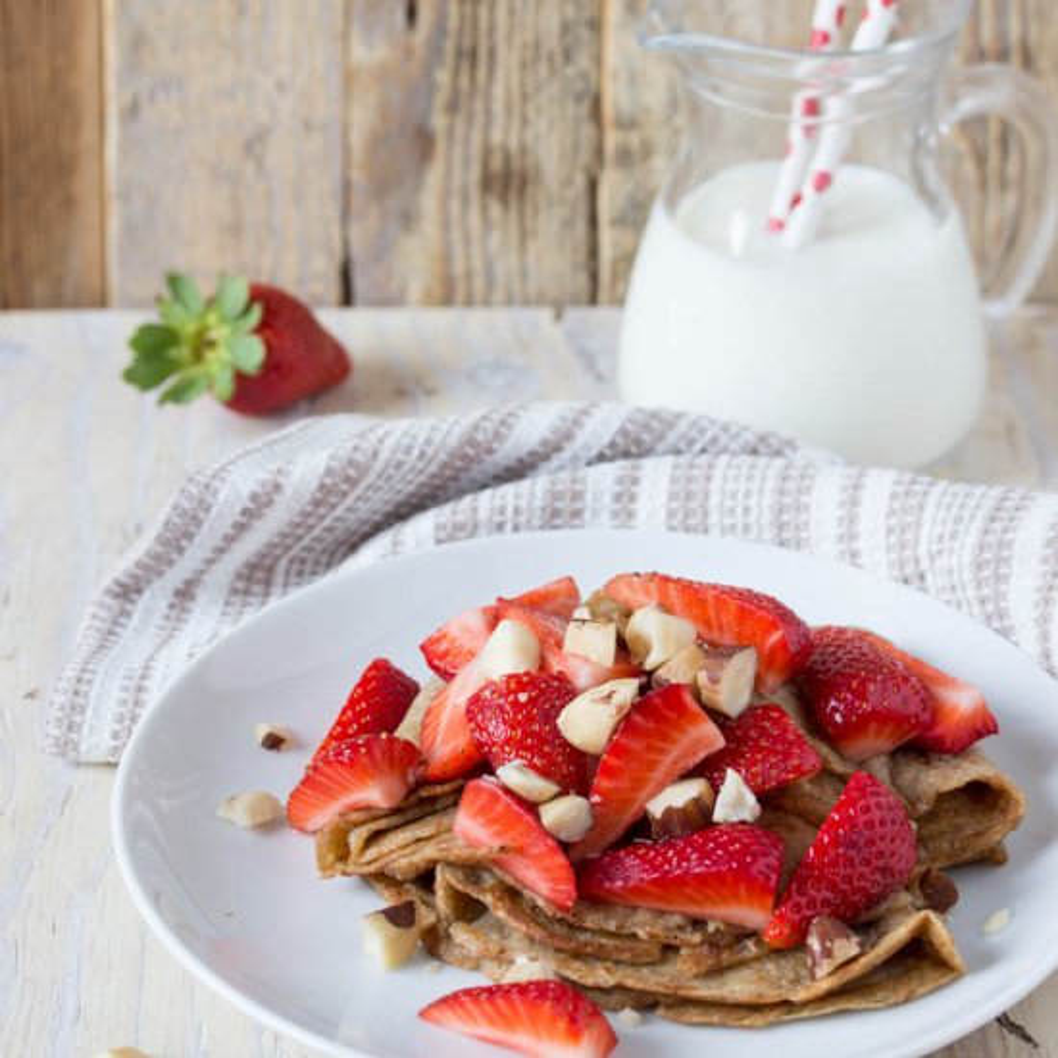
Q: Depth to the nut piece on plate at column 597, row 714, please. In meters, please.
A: Close to 0.510 m.
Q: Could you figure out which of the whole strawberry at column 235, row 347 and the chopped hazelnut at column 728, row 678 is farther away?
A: The whole strawberry, I'd say.
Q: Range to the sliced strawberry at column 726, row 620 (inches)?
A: Around 21.4 in.
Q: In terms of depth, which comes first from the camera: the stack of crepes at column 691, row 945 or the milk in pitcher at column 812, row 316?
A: the stack of crepes
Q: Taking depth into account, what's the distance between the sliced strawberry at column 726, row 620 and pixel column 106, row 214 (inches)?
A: Estimated: 14.9 in.
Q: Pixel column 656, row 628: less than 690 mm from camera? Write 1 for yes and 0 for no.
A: 1
